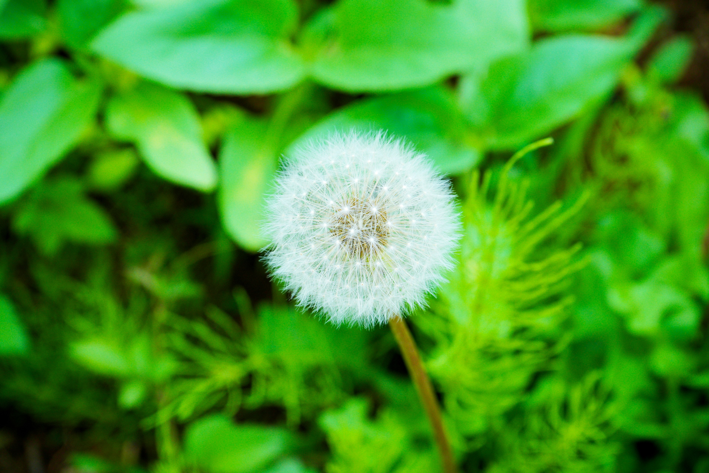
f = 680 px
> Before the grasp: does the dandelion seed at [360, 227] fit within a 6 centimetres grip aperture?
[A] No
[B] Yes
[B]
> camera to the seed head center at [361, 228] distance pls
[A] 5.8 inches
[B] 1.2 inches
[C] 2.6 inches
[A]
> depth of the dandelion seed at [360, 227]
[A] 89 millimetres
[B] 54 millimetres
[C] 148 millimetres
[C]
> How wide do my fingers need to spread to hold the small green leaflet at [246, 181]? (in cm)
1.7 centimetres.
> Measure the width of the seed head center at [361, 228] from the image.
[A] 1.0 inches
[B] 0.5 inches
[B]
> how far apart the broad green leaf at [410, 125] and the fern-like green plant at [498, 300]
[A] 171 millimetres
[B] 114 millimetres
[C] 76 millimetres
[C]
